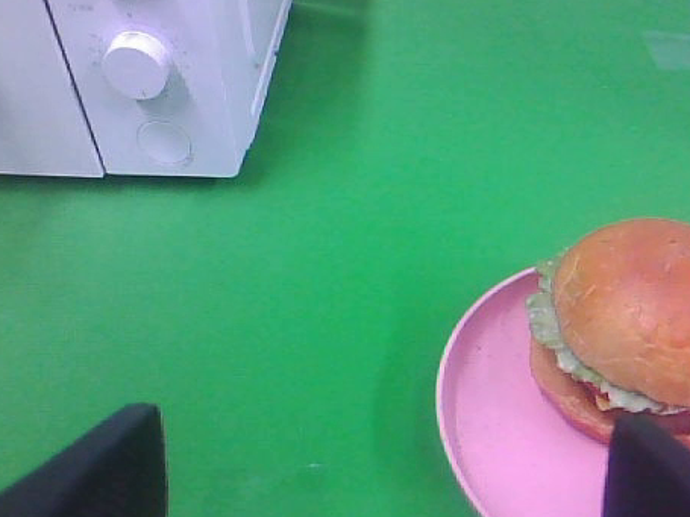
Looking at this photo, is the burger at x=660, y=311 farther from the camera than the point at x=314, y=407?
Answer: No
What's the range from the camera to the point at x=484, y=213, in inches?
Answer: ~19.9 in
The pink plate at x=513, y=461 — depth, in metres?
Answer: ~0.373 m
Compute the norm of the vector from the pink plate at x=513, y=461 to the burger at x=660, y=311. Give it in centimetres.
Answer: ~10.4 cm
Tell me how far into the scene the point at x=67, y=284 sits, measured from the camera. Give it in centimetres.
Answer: ~47.3 cm
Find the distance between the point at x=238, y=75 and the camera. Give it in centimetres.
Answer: ~50.3 cm
